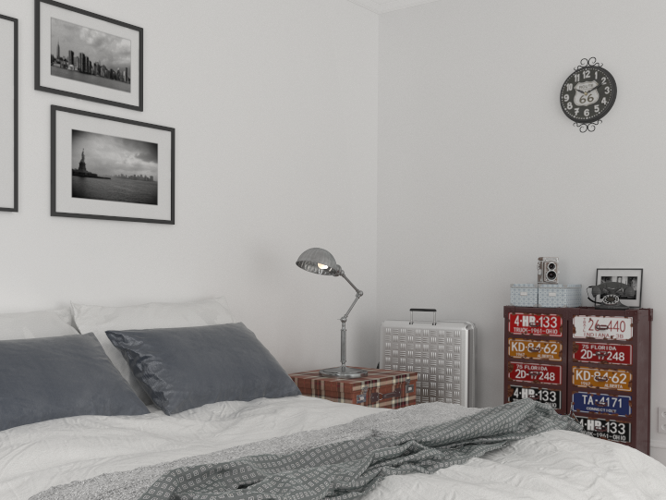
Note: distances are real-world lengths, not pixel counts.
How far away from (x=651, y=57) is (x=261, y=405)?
2.90m

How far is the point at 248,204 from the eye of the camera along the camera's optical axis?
4.61 meters

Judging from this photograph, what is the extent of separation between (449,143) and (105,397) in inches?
123

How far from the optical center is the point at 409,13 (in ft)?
18.2

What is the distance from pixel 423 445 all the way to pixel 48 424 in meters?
1.25

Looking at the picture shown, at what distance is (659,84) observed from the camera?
459 centimetres

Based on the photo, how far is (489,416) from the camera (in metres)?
3.03

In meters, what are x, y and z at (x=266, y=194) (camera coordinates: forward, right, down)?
(4.73, -0.38, -0.32)

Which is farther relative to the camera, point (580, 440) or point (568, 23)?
point (568, 23)

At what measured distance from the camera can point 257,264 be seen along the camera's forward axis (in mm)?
4659

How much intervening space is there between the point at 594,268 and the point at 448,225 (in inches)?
38.7

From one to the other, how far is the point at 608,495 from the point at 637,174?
2632 millimetres

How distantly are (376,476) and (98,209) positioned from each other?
208 centimetres

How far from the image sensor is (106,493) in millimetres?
1963

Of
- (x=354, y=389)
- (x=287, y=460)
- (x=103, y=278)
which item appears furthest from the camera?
(x=354, y=389)

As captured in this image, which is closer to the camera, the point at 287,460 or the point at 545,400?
the point at 287,460

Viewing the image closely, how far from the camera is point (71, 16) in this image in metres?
3.67

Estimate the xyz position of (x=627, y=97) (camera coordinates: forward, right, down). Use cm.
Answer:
(469, 165, -85)

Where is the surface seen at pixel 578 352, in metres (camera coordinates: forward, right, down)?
(4.51, 1.34, 0.56)

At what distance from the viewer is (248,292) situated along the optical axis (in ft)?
15.1

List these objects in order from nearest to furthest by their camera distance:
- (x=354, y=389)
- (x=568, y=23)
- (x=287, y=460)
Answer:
1. (x=287, y=460)
2. (x=354, y=389)
3. (x=568, y=23)

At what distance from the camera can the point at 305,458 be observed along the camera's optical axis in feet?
7.61
